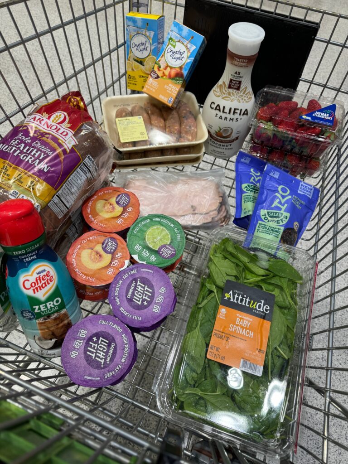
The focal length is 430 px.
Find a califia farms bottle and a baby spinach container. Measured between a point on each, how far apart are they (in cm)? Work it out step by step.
Califia farms bottle: pixel (233, 93), depth ≈ 70.8 cm
Baby spinach container: pixel (242, 345), depth ≈ 54.1 cm
Gap in the image plane ≈ 36.9 cm
Depth gap = 70.8 - 54.1 = 16.7 cm
Distance = sqrt(gap in the image plane^2 + depth gap^2) = sqrt(36.9^2 + 16.7^2) = 40.5 cm
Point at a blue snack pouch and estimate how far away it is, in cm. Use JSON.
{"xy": [282, 208], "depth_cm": 66.8}
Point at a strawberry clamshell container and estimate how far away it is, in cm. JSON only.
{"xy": [297, 123], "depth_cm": 67.0}
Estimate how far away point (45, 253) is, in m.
0.523
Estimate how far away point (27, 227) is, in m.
0.477
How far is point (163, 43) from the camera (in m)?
0.710
